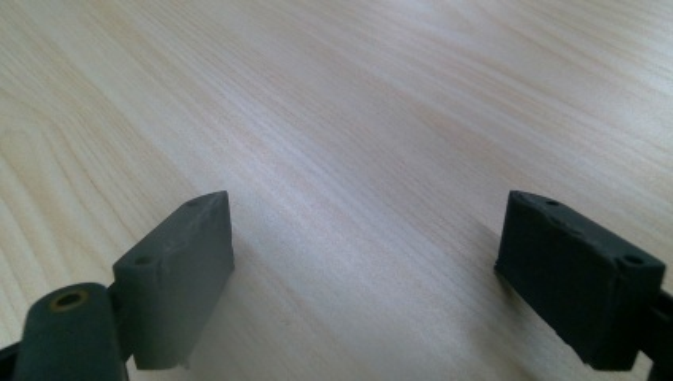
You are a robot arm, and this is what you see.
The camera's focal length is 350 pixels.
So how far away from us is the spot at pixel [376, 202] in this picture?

4.4 inches

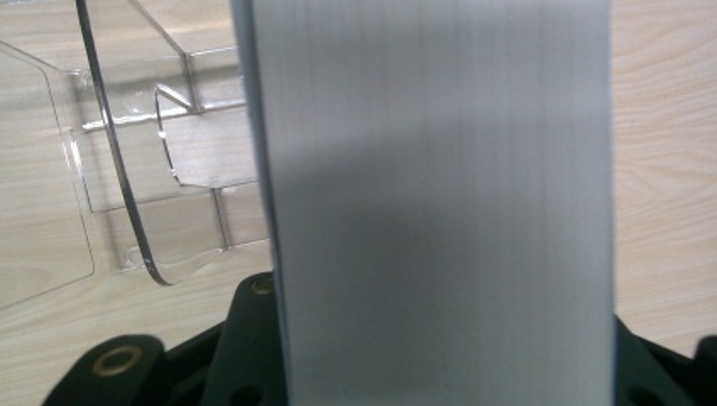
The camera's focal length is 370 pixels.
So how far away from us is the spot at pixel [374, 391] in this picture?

2.1 inches

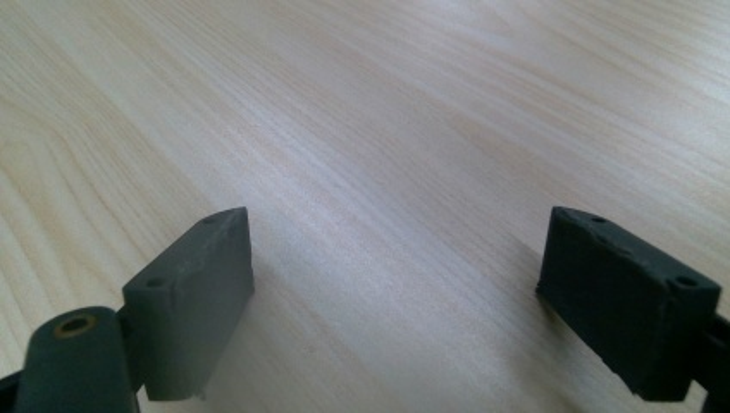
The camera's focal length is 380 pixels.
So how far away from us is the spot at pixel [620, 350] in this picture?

2.6 inches

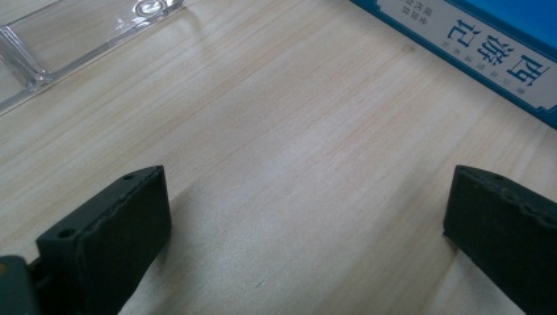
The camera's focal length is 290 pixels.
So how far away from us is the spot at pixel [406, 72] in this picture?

5.1 inches

